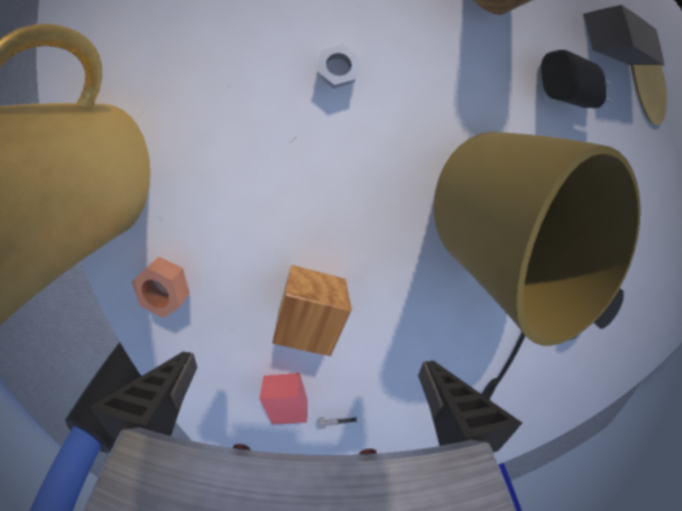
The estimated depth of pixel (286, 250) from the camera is 16 centimetres.
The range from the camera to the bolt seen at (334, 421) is 22 centimetres.
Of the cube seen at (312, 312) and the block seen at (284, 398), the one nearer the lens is the cube.
